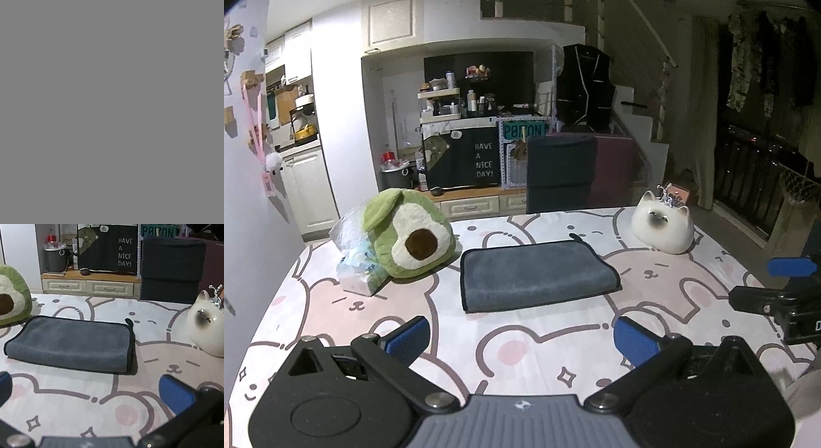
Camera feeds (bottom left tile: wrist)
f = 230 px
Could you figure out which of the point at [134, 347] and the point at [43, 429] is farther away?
point at [134, 347]
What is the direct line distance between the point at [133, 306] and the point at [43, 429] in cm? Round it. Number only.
48
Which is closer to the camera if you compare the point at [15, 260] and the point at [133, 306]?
point at [133, 306]
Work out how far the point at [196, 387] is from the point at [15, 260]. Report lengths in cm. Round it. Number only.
236
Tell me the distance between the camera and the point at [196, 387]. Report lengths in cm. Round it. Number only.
45
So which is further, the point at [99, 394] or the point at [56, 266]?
point at [56, 266]
